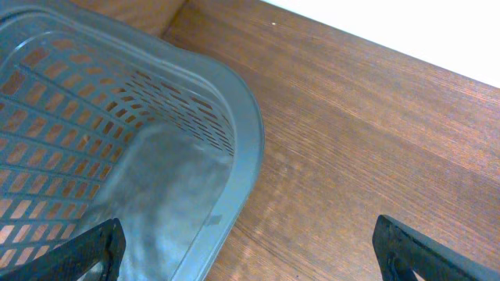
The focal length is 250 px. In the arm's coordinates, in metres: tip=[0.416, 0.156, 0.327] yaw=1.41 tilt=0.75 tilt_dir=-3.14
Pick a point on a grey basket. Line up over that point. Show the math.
Grey basket: pixel (98, 81)
Where the gripper would land: (282, 219)
Offset right in the image ≈ -0.239 m
Offset up in the image ≈ 0.179 m
Image right, in the arm's axes = (cos(yaw), sin(yaw)) = (cos(1.41), sin(1.41)) = (0.160, 0.987)
Image up, in the arm's axes = (-sin(yaw), cos(yaw)) = (-0.987, 0.160)
Move = offset right * image right + offset up * image up = -0.239 * (0.160, 0.987) + 0.179 * (-0.987, 0.160) = (-0.215, -0.207) m
Target = tip + move = (0.416, 0.156) + (-0.215, -0.207) = (0.201, -0.051) m
Length of the move = sqrt((-0.215)^2 + (-0.207)^2) = 0.298 m
Lined up already (within 0.02 m)? 0.298 >= 0.02, so no
